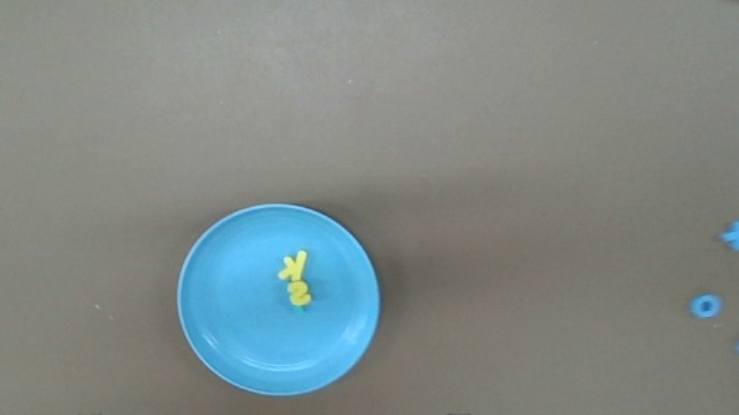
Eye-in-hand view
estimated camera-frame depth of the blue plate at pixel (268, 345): 23.3 inches.
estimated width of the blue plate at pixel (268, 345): 7.7 inches.
